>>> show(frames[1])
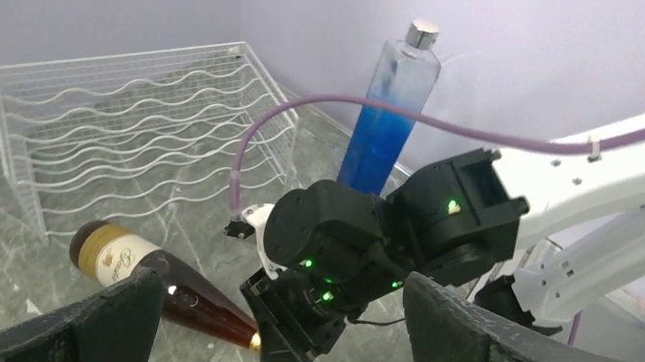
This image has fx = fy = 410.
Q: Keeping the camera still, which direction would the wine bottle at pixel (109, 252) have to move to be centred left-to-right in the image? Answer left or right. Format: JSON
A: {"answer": "right"}
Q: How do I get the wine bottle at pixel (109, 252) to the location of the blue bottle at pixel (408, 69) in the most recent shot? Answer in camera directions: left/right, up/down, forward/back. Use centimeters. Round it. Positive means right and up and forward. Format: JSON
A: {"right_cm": 35, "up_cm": 22, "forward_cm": 1}
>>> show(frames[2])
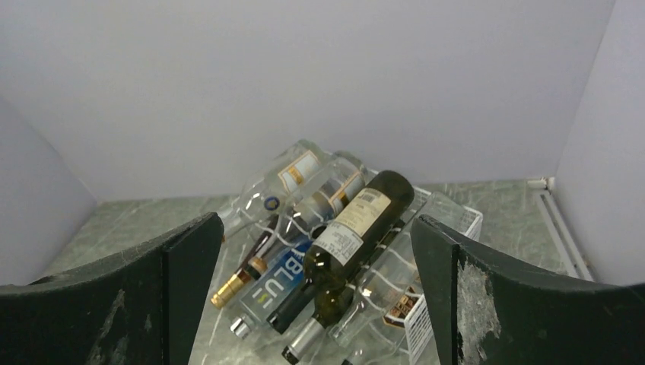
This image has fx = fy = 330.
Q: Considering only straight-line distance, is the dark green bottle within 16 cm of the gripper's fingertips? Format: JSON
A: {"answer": false}
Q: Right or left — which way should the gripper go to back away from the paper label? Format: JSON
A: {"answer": "left"}
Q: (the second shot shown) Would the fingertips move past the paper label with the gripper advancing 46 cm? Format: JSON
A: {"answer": true}
